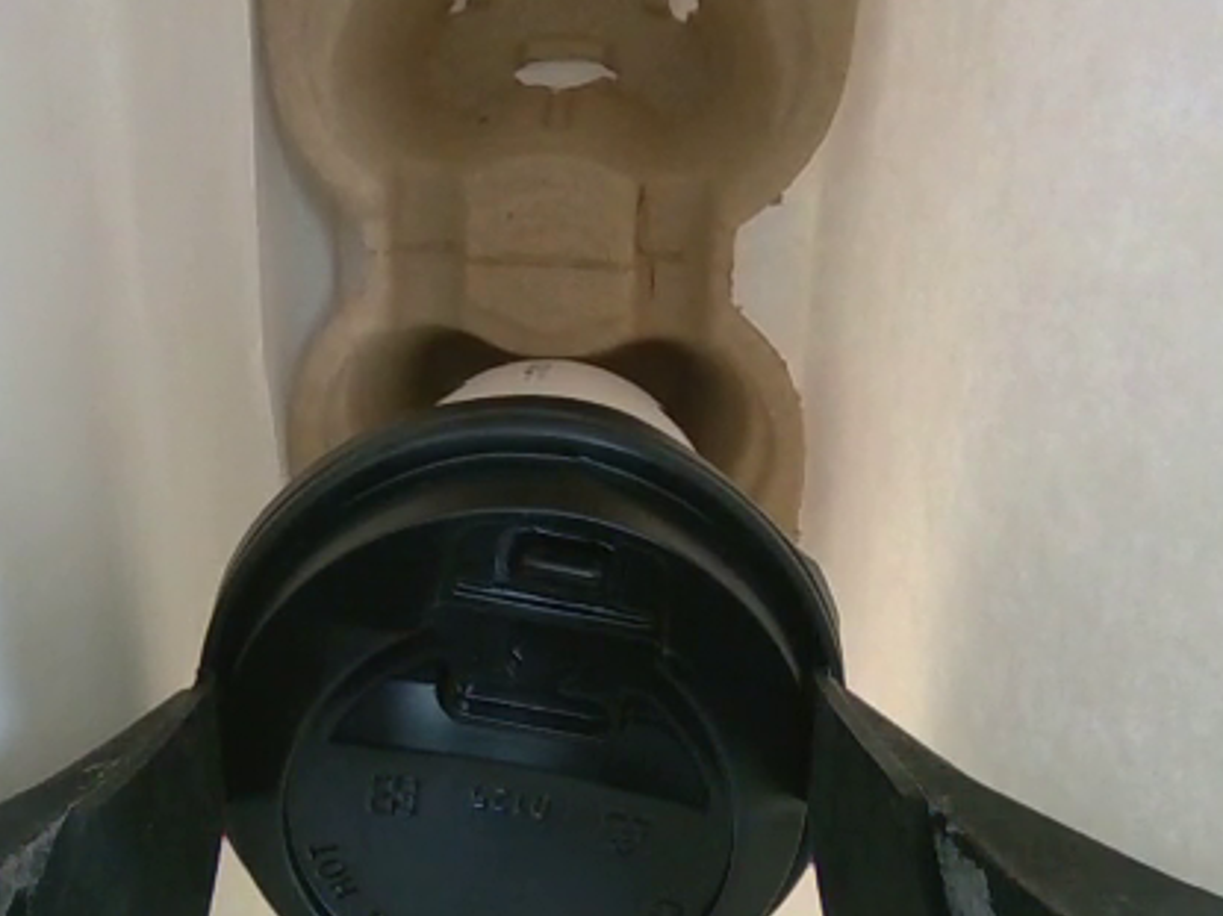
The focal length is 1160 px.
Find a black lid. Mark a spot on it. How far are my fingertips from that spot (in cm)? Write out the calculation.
Where the fingertips would meet: pixel (517, 716), depth ≈ 14.9 cm
Black lid: pixel (514, 652), depth ≈ 14.0 cm
Forward = object depth − fingertip depth = 14.0 − 14.9 = -0.9 cm
Right of the fingertips ≈ 0.0 cm
Down from the fingertips ≈ -0.9 cm
Distance = √(forward² + right² + down²) = √((-0.9)² + 0.0² + (-0.9)²) = 1.3 cm
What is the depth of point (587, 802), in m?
0.15
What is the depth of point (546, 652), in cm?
14.0
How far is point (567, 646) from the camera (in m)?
0.14
